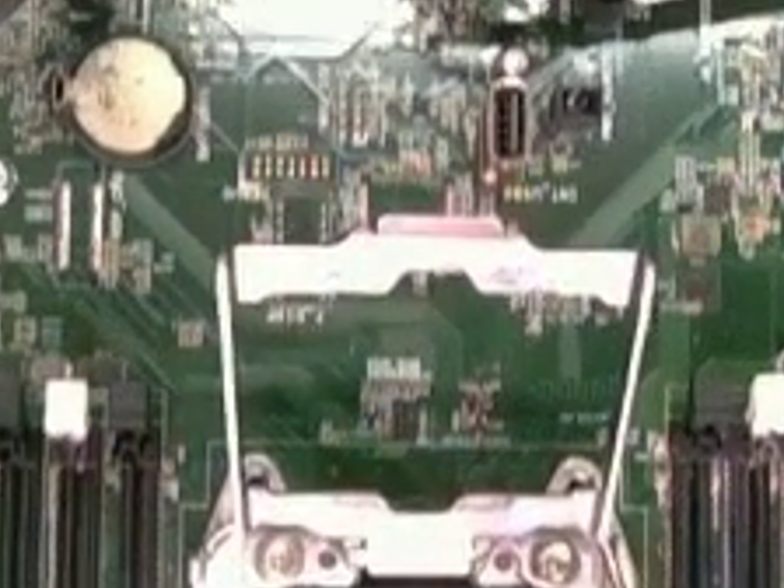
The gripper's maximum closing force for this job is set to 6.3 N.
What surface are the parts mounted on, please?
A green circuit board
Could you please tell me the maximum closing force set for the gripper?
The maximum closing force is set to 6.3 N.
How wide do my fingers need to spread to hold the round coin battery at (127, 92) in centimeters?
2.3 cm
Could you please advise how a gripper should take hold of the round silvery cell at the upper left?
Grip it gently by its edges after releasing any retaining clip, without prying against the board.
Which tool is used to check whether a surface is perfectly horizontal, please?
A spirit level
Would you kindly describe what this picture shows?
It is a blurry close view of a green circuit board with a round coin battery, a raised metal frame in the middle, and dark slots at the lower left and right.
